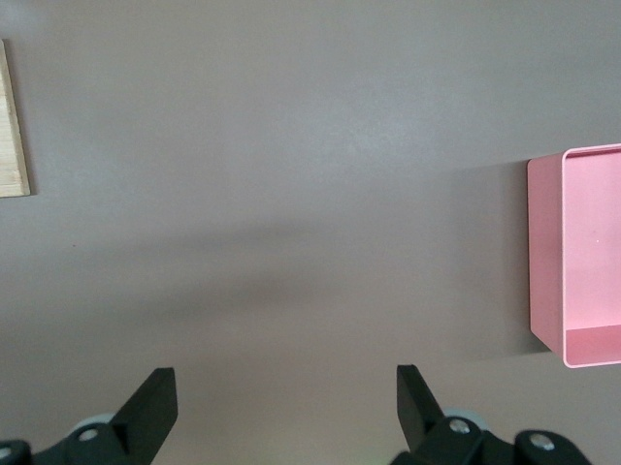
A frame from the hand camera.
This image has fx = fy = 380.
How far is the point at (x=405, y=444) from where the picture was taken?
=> 26.7in
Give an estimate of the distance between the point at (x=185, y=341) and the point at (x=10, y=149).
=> 16.2in
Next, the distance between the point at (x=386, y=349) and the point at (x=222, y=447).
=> 13.8in
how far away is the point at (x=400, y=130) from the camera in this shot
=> 23.5in
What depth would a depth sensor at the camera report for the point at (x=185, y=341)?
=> 25.6in
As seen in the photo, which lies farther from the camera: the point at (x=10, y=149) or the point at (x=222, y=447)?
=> the point at (x=222, y=447)
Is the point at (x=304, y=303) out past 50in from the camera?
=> no
